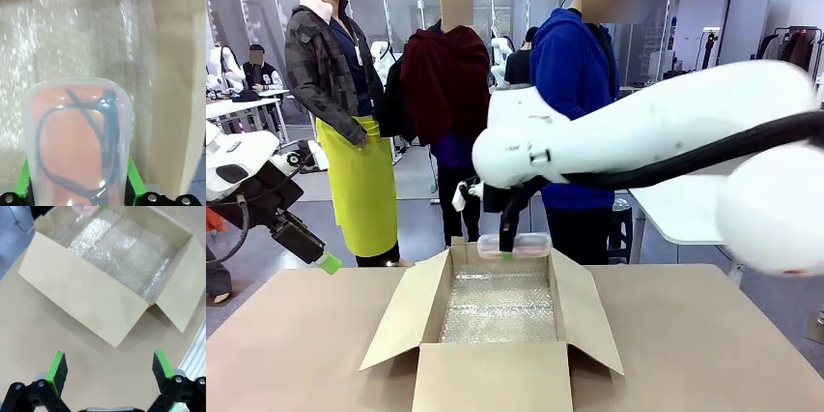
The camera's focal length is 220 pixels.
**Question:** What's the camera's distance to the spot at pixel (153, 127)?
**Answer:** 244 millimeters

**Question:** Check: the spot at pixel (163, 33) nearer than 140 millimeters to camera?
**Answer:** no

**Question:** How far is the spot at pixel (144, 69) from where the picture was taken?
**Answer:** 234 millimeters

**Question:** distance from camera to the spot at pixel (49, 117)?
**Answer:** 113 millimeters

**Question:** At what distance from the camera does the spot at pixel (97, 122) appear?
**Answer:** 116 millimeters

**Question:** Which object lies further away from the lens, the spot at pixel (149, 43) or the spot at pixel (121, 187)?
**Answer:** the spot at pixel (149, 43)

